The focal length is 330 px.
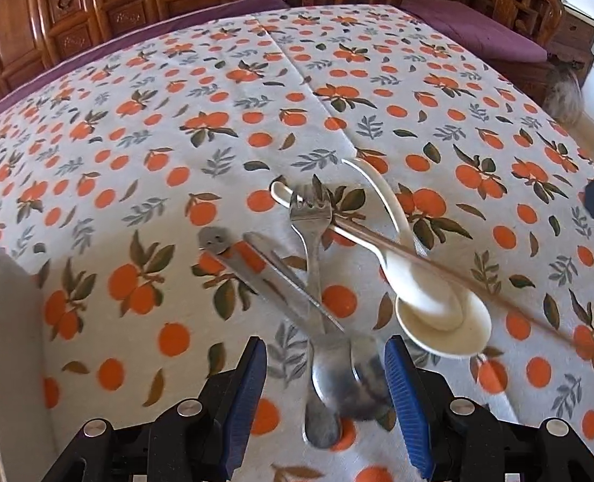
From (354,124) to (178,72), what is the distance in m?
0.256

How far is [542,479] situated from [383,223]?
0.191 m

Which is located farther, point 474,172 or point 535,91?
point 535,91

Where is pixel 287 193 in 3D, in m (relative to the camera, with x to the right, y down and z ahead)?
(-0.007, -0.034, 0.240)

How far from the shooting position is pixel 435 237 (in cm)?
21.5

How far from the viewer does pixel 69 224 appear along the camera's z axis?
9.40 inches

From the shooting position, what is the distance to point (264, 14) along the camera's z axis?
1.675 feet

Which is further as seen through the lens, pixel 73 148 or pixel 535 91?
pixel 535 91

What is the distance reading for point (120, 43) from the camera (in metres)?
0.812

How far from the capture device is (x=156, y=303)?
0.639 feet

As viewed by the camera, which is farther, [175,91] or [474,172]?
[175,91]

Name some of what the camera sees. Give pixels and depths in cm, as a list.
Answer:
- steel fork (308, 218): 20.5 cm
- brown chopstick (435, 267): 18.2 cm

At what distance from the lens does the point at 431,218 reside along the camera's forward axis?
0.224 metres

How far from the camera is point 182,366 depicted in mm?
172

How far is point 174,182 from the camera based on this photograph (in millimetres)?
254

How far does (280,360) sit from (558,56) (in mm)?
1595

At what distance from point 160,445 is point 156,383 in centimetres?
12.1

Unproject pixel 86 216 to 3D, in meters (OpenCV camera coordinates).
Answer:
(-0.180, -0.023, 0.241)
